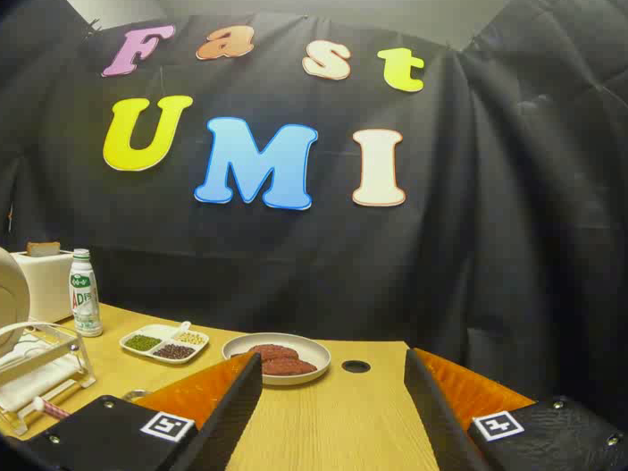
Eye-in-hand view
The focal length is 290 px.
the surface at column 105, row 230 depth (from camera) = 75 cm
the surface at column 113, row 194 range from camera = 76 cm
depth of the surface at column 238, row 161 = 83 cm
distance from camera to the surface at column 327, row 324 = 80 cm
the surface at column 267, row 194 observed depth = 83 cm
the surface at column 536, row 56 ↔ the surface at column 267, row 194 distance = 105 cm
